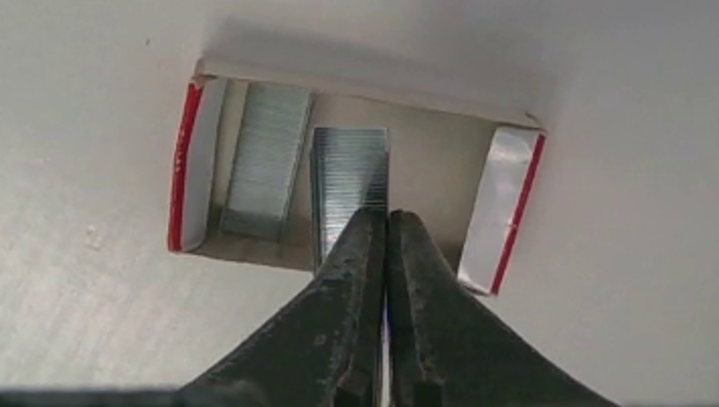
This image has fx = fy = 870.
For this image, is the camera closer to pixel <278, 92> or not, when compared with pixel <602, 341>? (yes/no) Answer: Yes
depth of pixel <576, 288>
Reply in plain English. Answer: About 19.3 cm from the camera.
Measure how far pixel <576, 288> and pixel <193, 215> are from each other. Reply in plain English. Answer: 8.5 cm
